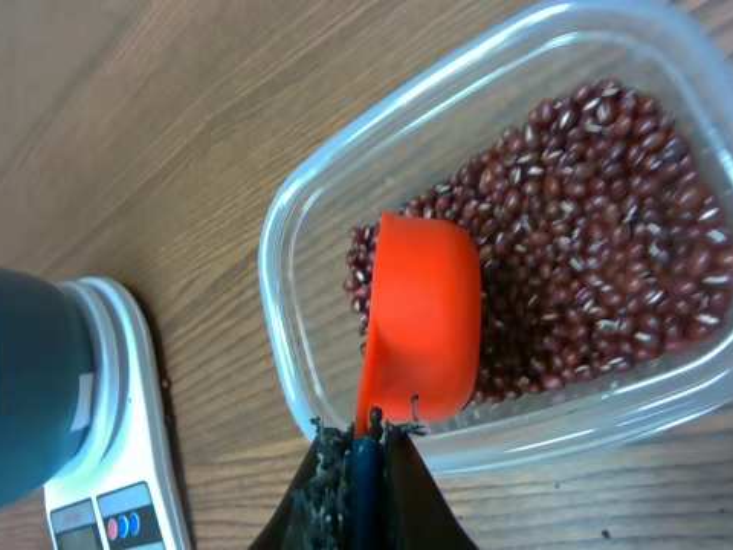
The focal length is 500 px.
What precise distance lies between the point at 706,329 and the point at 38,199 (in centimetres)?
57.2

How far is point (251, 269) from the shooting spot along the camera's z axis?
12.08 inches

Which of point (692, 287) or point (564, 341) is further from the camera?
point (564, 341)

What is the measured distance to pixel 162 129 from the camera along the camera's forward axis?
380 mm

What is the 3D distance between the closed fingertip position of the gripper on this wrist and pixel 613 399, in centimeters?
6.9

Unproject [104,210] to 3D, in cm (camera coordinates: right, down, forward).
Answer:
(-22.1, -5.5, 42.3)

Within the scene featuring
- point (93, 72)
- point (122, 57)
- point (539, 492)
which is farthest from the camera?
point (93, 72)

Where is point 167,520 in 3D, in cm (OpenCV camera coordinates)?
(-12.3, 15.2, 30.9)

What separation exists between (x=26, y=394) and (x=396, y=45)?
0.278 metres

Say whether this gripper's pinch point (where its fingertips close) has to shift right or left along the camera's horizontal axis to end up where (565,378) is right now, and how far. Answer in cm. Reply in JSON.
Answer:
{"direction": "right", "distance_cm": 6.4}

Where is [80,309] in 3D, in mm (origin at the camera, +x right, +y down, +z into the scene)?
(-193, 23, 338)

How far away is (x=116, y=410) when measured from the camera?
0.329 m

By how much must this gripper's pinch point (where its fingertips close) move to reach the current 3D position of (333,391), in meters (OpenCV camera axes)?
(-0.014, 0.009, 0.089)

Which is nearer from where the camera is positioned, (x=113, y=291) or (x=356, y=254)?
(x=356, y=254)

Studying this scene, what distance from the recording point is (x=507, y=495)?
20.4 centimetres

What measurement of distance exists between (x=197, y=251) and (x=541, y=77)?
0.843ft

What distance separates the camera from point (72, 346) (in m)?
0.313

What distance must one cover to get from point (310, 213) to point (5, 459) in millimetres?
230

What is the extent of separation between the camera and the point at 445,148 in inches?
7.10

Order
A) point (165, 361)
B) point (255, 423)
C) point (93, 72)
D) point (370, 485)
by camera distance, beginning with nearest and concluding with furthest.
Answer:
1. point (370, 485)
2. point (255, 423)
3. point (165, 361)
4. point (93, 72)

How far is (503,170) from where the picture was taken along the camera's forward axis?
0.592ft

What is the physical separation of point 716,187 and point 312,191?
12.9 cm

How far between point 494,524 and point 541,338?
90 mm

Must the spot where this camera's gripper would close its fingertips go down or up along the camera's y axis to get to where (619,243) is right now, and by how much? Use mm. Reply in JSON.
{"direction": "up", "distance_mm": 44}

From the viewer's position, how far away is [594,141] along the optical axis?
157 millimetres

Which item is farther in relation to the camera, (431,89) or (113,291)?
(113,291)

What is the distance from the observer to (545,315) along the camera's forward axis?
0.173 metres
